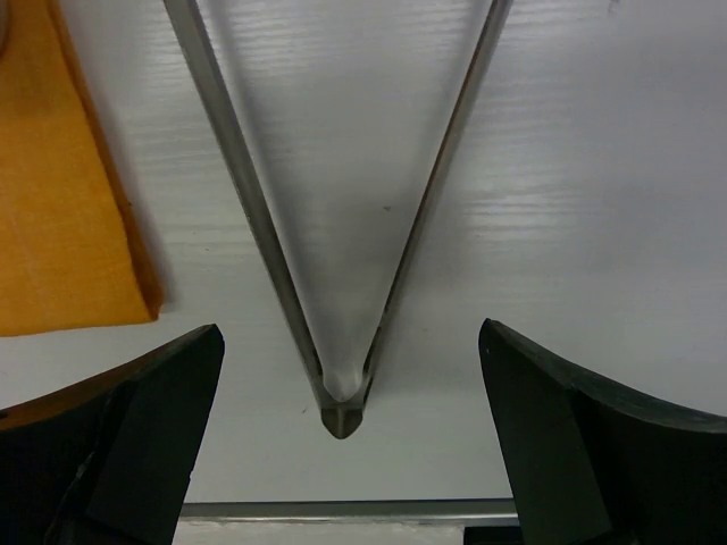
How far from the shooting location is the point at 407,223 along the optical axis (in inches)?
7.31

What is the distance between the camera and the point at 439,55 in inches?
6.30

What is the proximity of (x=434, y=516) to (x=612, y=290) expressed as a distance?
0.160 metres

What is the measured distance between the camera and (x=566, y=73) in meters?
0.161

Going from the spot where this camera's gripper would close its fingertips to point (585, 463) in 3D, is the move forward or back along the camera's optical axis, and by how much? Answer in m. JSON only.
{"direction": "back", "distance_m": 0.070}

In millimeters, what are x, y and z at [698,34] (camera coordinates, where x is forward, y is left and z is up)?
(155, -116, 84)

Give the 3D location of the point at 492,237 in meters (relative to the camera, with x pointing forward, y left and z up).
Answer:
(0.187, -0.053, 0.016)

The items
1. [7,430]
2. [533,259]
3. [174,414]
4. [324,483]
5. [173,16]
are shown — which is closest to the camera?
[7,430]

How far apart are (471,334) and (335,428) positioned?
0.276ft

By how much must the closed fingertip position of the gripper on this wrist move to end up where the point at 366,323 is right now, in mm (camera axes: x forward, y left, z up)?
(56, -5, -2)

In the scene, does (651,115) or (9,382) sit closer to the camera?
(651,115)

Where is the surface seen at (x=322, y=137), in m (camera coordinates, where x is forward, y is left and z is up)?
(0.173, 0.017, 0.053)

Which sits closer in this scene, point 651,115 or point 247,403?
point 651,115

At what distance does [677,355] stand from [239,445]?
0.222m

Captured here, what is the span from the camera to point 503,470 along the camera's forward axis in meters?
0.239

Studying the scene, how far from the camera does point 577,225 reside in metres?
0.184

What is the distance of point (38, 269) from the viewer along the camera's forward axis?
0.626 feet

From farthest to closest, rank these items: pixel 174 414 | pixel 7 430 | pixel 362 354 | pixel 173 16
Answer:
pixel 362 354 > pixel 173 16 > pixel 174 414 > pixel 7 430

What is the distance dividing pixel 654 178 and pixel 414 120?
0.321ft

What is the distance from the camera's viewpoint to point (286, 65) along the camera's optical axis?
0.163 meters

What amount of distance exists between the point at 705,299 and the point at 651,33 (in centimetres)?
11.5

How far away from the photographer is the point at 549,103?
0.543 feet

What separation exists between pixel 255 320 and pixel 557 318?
137 mm

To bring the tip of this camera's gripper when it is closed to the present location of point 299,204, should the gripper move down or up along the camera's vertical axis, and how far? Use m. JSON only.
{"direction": "up", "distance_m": 0.048}

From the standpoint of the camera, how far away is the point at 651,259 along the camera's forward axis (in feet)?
0.619

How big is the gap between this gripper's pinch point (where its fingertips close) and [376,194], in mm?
62

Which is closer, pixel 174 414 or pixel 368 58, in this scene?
pixel 174 414
